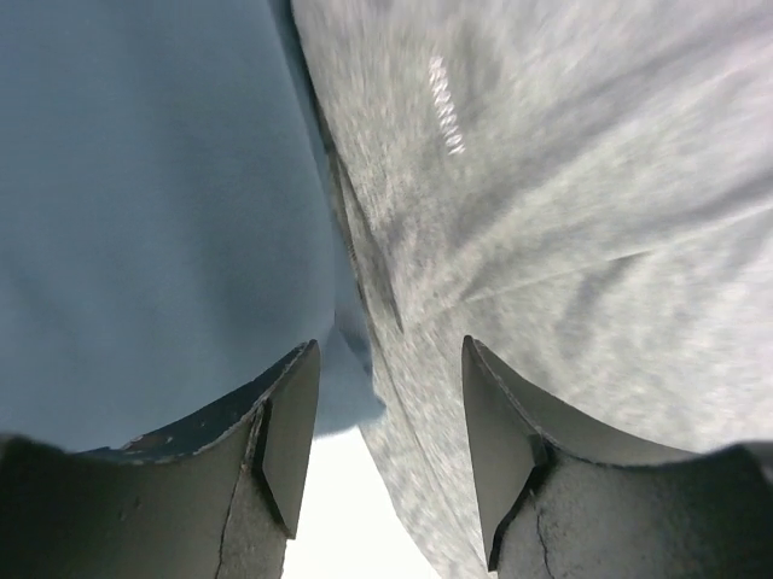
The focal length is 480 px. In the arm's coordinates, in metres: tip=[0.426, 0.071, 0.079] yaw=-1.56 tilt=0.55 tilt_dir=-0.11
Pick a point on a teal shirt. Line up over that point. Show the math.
Teal shirt: pixel (145, 205)
Where the gripper would land: (378, 282)
Gap right in the picture ≈ -0.073 m
Gap up in the picture ≈ 0.045 m
Picture right, in the arm's axes = (cos(yaw), sin(yaw)) = (cos(-1.56), sin(-1.56)) = (0.011, -1.000)
Picture up, in the arm's axes = (-sin(yaw), cos(yaw)) = (1.000, 0.011)
Move = gap right · picture right + gap up · picture up = -0.073 · (0.011, -1.000) + 0.045 · (1.000, 0.011) = (0.044, 0.073) m
Goal = tip + move = (0.426, 0.071) + (0.044, 0.073) = (0.470, 0.144) m
Length of the move = √(0.044² + 0.073²) = 0.085 m
Lined up before moving (within 0.02 m)? 0.085 ≥ 0.02, so no
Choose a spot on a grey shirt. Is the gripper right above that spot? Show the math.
Grey shirt: pixel (568, 181)
Where the gripper would land: (378, 282)
Gap right in the picture ≈ 0.083 m
Gap up in the picture ≈ 0.044 m
Picture right, in the arm's axes = (cos(yaw), sin(yaw)) = (cos(-1.56), sin(-1.56)) = (0.011, -1.000)
Picture up, in the arm's axes = (-sin(yaw), cos(yaw)) = (1.000, 0.011)
Move = gap right · picture right + gap up · picture up = 0.083 · (0.011, -1.000) + 0.044 · (1.000, 0.011) = (0.045, -0.083) m
Goal = tip + move = (0.426, 0.071) + (0.045, -0.083) = (0.471, -0.012) m
Length of the move = √(0.045² + (-0.083)²) = 0.094 m
Lined up (within 0.02 m)? 0.094 ≥ 0.02, so no
